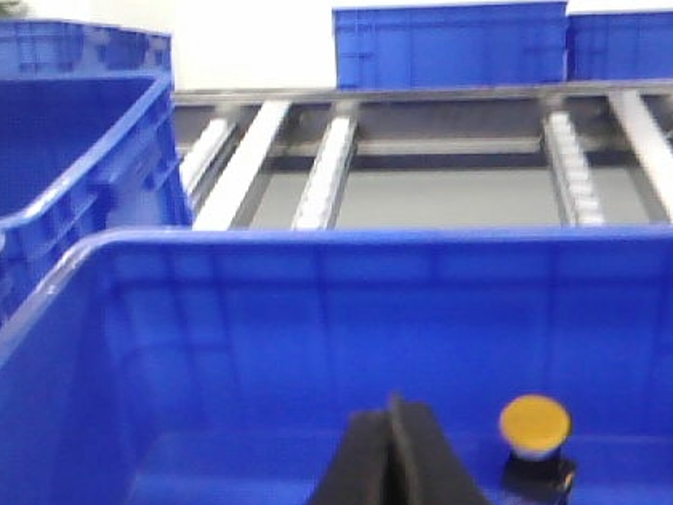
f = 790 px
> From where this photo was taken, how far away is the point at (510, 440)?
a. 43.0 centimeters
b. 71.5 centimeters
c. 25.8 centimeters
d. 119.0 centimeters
a.
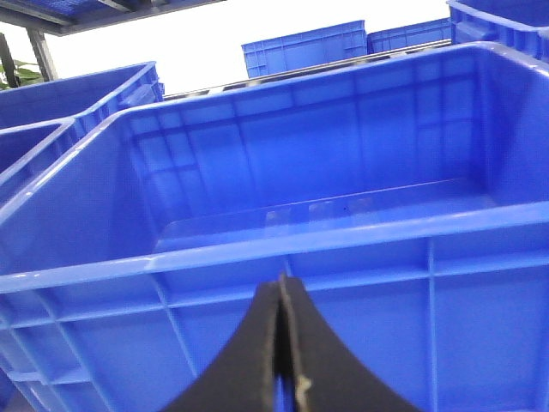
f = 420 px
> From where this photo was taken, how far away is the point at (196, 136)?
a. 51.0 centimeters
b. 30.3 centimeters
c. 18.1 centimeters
a.
